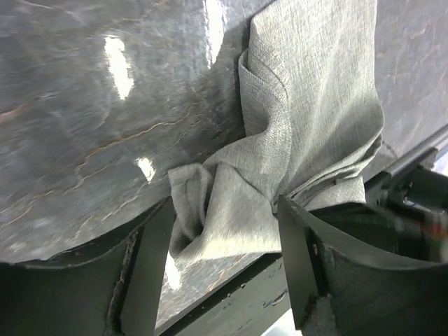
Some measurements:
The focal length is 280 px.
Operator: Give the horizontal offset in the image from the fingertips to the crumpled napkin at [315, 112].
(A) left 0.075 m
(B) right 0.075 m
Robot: (B) right 0.075 m
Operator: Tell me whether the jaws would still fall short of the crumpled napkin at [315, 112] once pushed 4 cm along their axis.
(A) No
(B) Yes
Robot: (B) Yes
